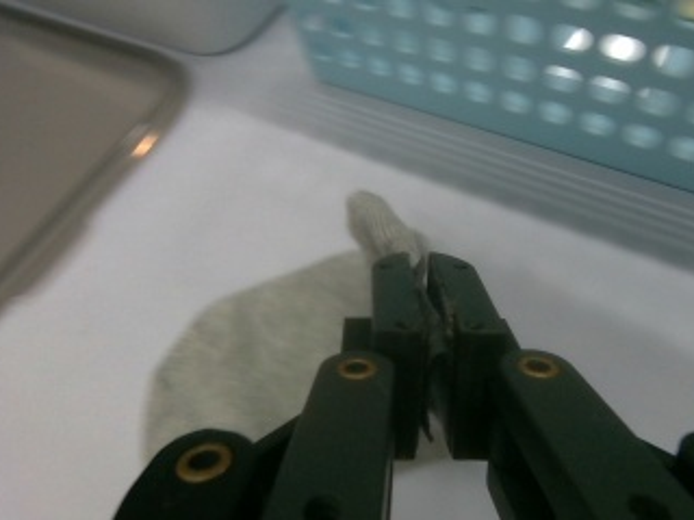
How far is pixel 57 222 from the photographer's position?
223mm

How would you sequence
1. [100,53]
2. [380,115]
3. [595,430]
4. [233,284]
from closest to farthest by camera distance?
[595,430] < [233,284] < [380,115] < [100,53]

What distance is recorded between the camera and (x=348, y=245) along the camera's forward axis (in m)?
0.184

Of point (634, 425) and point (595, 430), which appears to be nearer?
point (595, 430)

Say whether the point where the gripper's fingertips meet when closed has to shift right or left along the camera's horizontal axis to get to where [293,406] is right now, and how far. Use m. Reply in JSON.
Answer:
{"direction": "left", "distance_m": 0.032}

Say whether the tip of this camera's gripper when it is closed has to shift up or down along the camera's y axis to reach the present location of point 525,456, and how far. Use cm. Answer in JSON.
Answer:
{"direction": "down", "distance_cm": 1.8}

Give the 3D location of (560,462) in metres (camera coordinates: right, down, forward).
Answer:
(0.024, 0.023, 0.051)

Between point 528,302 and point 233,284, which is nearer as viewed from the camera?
point 528,302

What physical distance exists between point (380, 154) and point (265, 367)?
0.330ft

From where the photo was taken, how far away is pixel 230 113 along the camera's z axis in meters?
0.235

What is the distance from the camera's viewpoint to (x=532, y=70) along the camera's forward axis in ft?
0.511

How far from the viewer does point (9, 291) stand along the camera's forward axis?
0.209 m

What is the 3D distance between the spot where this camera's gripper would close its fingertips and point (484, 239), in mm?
73

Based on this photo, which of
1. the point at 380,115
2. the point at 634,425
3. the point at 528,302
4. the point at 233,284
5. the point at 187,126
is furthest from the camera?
the point at 187,126

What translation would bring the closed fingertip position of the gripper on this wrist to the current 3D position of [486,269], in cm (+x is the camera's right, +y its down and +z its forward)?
(3.5, -0.3, 5.6)

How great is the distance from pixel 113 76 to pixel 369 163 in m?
0.165

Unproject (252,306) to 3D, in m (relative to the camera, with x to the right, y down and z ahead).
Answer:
(-0.035, 0.017, 0.178)

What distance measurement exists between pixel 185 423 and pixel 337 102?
152mm

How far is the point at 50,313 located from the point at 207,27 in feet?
0.511

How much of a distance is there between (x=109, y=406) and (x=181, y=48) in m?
0.192

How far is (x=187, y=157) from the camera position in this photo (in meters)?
0.227

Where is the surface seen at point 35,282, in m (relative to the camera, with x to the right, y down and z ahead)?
(-0.133, 0.010, 0.209)

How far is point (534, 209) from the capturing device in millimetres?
175

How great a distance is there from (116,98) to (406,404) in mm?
251

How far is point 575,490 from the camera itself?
0.047 meters

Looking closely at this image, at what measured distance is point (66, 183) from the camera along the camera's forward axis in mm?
235

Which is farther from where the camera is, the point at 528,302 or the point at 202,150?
the point at 202,150
